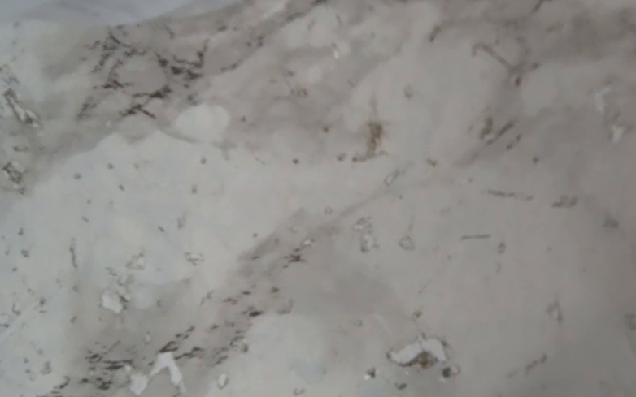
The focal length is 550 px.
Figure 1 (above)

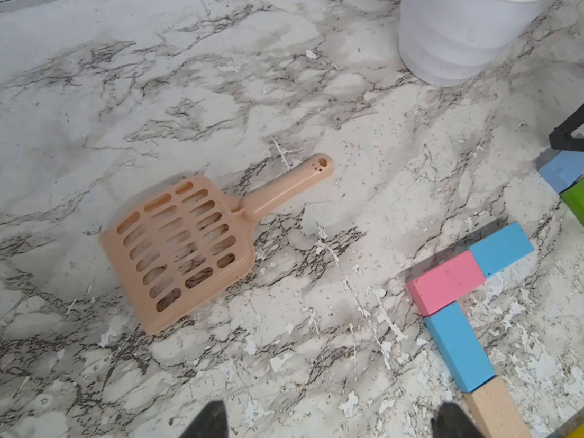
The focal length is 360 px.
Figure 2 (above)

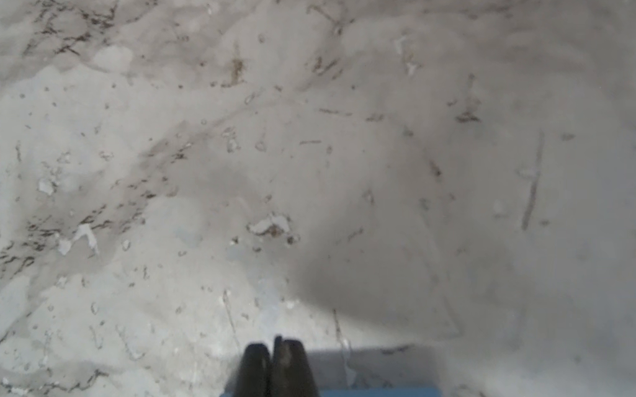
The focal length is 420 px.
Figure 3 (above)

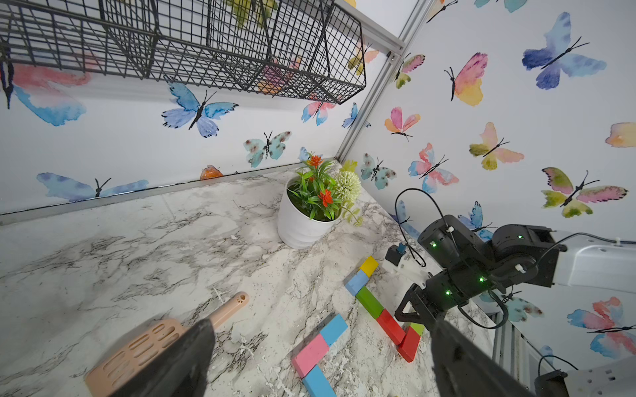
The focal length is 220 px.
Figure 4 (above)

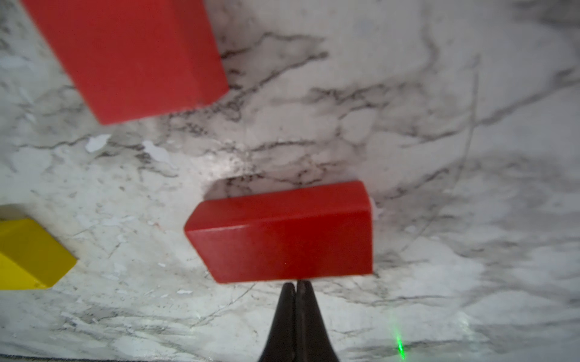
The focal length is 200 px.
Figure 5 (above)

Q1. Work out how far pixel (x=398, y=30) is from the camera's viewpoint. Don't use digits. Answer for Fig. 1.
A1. Ten centimetres

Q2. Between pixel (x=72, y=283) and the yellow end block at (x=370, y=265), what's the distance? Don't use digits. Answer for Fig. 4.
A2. Fifty-three centimetres

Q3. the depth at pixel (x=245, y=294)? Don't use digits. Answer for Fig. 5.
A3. Eleven centimetres

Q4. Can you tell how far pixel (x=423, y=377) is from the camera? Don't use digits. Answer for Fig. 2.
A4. Twenty-seven centimetres

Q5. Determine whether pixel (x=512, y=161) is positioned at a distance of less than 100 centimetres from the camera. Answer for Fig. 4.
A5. Yes

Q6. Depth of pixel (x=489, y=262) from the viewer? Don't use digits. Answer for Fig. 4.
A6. Thirty-two centimetres

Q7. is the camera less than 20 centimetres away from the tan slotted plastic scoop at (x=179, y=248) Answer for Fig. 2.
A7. No

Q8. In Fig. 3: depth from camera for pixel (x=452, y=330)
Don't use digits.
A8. Eleven centimetres

